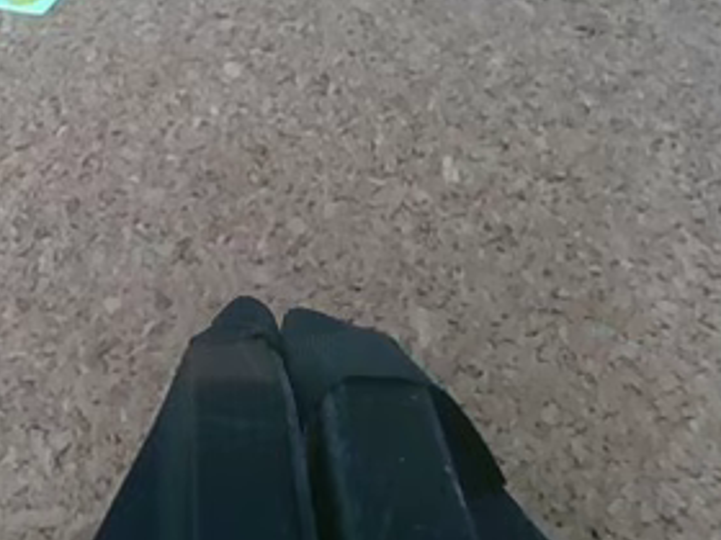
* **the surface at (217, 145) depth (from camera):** 13cm
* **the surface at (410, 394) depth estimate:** 8cm
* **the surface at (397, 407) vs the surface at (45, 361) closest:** the surface at (397, 407)
